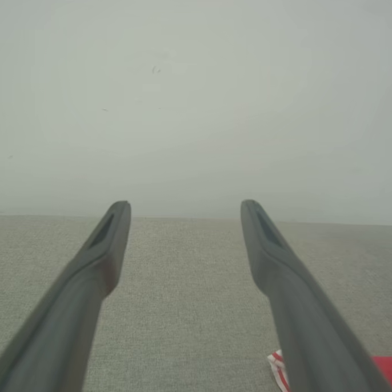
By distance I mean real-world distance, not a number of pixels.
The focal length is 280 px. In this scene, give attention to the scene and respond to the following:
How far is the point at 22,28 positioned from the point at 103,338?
1.910ft

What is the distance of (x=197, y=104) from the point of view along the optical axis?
2.043ft

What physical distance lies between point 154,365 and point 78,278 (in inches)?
8.50

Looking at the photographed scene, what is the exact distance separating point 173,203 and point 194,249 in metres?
0.308

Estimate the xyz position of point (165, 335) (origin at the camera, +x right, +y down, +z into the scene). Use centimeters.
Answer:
(-2.9, 13.5, 27.4)

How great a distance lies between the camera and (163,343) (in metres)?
0.265

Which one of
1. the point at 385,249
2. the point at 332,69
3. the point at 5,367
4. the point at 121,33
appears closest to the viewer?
the point at 5,367

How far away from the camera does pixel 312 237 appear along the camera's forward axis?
0.489 meters

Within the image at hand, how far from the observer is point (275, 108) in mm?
648

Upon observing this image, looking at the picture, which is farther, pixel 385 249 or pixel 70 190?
pixel 70 190

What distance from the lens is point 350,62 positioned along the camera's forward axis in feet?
2.056

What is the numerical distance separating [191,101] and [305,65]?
267 millimetres

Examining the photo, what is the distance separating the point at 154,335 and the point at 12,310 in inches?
5.75

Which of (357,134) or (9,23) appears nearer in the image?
(9,23)

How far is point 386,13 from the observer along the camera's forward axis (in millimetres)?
593

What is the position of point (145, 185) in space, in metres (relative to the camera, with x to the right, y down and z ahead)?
(-0.122, -0.026, 0.683)

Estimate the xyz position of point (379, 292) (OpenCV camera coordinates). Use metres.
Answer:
(0.237, 0.125, 0.360)

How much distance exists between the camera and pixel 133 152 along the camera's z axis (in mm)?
648

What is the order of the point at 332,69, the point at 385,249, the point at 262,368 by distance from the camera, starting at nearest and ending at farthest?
the point at 262,368, the point at 385,249, the point at 332,69

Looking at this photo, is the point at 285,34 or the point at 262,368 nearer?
the point at 262,368

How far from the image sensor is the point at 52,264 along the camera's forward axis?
13.85 inches

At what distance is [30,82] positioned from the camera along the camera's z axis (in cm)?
56.4

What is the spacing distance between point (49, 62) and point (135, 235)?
40.4 cm
